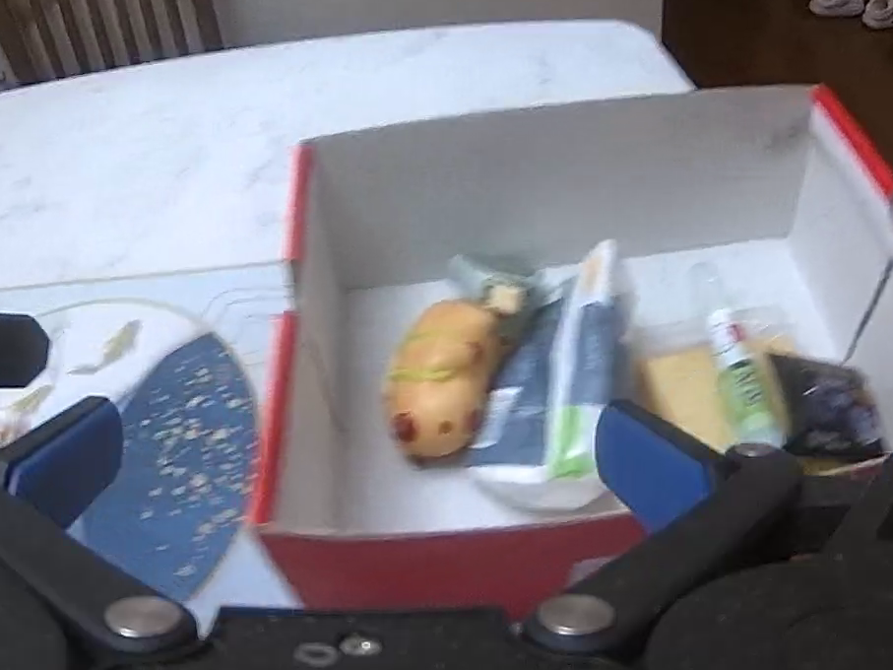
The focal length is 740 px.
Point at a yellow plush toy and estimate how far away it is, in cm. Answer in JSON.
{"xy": [441, 383], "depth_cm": 32.2}
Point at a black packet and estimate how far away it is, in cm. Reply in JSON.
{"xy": [831, 399], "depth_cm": 25.3}
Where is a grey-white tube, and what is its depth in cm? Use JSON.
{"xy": [575, 378], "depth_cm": 28.6}
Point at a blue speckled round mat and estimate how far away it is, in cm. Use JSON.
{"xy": [191, 436], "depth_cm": 37.3}
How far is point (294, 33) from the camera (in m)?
1.40
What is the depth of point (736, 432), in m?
0.28
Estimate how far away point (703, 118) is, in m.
0.35
